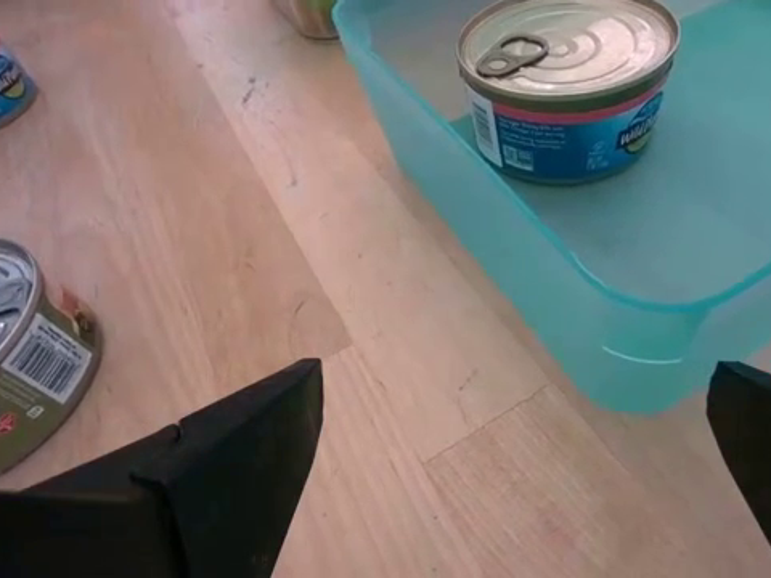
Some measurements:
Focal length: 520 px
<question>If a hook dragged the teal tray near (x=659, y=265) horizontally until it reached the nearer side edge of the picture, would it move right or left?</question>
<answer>Right.</answer>
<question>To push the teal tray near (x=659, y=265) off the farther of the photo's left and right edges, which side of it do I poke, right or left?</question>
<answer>Right.</answer>
